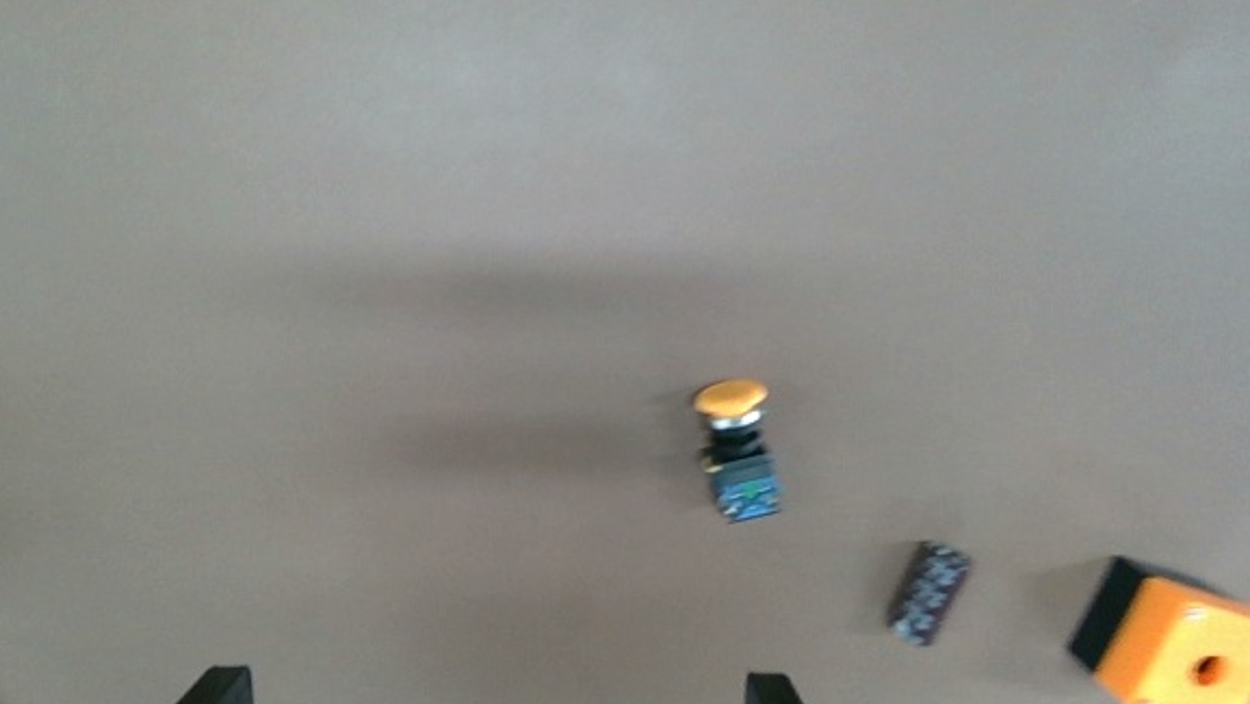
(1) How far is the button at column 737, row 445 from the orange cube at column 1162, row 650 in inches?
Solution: 11.2 inches
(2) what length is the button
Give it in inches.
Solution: 3.4 inches
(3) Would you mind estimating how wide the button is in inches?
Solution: 1.5 inches
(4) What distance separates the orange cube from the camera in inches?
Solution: 19.5 inches
